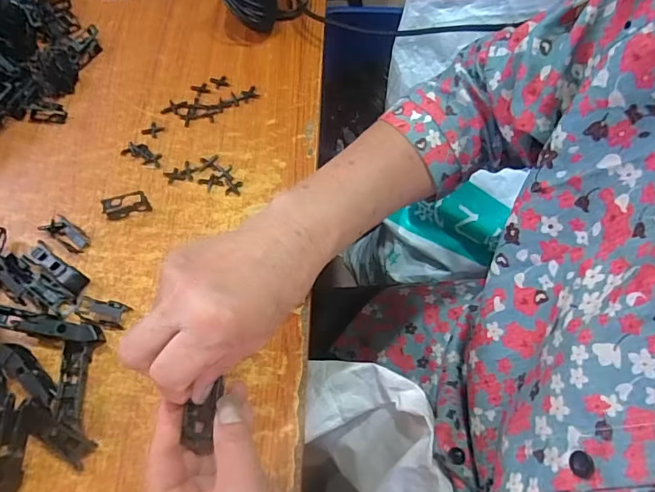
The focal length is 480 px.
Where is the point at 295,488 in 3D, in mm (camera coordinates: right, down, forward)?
(-23, 170, 333)

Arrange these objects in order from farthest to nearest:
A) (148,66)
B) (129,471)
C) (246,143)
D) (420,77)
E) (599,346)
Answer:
(420,77) → (148,66) → (246,143) → (129,471) → (599,346)

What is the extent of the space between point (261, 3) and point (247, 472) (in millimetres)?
471

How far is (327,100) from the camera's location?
3.616 feet

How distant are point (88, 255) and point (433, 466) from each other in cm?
33.7

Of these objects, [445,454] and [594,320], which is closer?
[594,320]

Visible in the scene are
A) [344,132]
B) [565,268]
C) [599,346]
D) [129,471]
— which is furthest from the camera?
[344,132]

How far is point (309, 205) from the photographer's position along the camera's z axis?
305mm

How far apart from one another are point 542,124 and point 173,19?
468 mm

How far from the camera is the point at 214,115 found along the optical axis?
0.498 meters

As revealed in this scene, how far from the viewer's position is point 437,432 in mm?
355

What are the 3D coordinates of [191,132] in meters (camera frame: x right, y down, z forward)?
(-0.140, -0.117, 0.490)

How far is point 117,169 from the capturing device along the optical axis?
18.37 inches

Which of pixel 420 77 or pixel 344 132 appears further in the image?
pixel 344 132

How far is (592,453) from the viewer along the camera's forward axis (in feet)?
0.751

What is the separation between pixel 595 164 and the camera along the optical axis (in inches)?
10.04

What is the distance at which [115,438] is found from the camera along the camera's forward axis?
34.9 centimetres

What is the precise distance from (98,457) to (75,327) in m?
0.099

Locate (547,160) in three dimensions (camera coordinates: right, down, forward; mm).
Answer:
(125, -48, 269)

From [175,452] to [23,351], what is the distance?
18.2cm

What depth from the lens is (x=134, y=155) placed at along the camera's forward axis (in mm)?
472

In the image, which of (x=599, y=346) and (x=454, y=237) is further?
(x=454, y=237)

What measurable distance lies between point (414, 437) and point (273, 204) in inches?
9.47
